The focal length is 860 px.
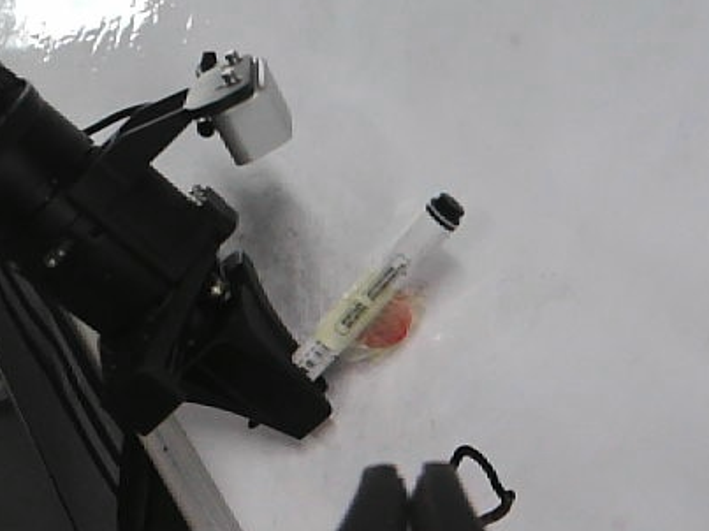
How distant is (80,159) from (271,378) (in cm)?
11.2

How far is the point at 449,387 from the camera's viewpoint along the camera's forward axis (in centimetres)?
35.4

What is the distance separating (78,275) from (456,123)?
17.7cm

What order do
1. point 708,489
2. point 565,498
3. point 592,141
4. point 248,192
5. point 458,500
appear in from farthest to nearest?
point 248,192 → point 592,141 → point 565,498 → point 708,489 → point 458,500

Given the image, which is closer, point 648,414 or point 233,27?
point 648,414

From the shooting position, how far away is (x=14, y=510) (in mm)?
1270

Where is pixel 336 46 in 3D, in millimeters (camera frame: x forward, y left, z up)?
(443, 9, 111)

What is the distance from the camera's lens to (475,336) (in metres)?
0.355

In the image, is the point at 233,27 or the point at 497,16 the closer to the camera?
the point at 497,16

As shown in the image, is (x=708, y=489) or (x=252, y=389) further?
(x=252, y=389)

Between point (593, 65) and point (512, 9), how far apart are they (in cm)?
5.3

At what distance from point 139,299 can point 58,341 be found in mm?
382

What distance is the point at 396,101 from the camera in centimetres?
41.3

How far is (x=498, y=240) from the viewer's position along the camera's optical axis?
36.3cm

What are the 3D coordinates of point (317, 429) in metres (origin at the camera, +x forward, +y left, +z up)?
(0.381, 0.016, -0.073)

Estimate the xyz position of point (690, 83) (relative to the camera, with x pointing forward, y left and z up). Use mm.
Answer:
(337, -133, 72)

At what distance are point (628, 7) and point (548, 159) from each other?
7.2 centimetres

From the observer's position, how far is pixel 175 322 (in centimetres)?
31.3

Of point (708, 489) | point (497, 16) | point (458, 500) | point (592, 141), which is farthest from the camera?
point (497, 16)

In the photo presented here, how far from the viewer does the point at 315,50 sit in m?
0.449

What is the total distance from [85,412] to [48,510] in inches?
27.78

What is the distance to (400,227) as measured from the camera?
39.1cm

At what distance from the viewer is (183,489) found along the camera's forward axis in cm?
40.4
